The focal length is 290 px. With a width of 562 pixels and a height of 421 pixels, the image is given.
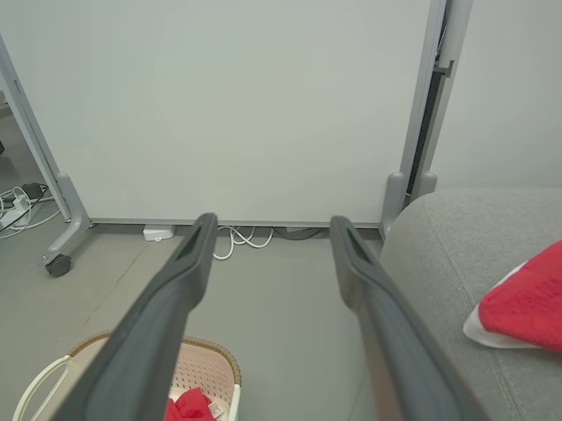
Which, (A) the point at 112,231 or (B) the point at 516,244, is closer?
(B) the point at 516,244

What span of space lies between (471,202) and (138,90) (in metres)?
0.724

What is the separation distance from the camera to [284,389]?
0.536 metres

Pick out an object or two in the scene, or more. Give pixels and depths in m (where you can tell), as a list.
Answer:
- white panel (225, 105): 0.673 m
- white cable (240, 239)
- grey seat (448, 245): 0.357 m
- basket (205, 371): 0.482 m
- grey floor (278, 304): 0.699 m

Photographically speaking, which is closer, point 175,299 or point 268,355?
point 175,299

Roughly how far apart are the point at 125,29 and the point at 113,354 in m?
0.750

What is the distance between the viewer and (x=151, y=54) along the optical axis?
621 mm

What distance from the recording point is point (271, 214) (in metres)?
0.842

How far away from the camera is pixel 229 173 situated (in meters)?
0.778

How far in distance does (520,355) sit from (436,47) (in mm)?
582

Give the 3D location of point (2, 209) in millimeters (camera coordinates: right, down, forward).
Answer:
(-1115, -3, 1076)

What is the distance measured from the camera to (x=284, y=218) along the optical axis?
84.8 cm

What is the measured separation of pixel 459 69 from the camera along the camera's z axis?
1.932 ft

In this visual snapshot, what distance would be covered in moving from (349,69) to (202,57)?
32.2 centimetres

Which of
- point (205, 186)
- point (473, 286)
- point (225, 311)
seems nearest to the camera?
point (473, 286)

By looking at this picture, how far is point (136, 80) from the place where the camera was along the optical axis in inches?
25.78

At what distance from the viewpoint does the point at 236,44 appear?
0.598 m

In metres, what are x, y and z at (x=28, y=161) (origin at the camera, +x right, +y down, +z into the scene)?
(-1.458, -0.286, 1.567)
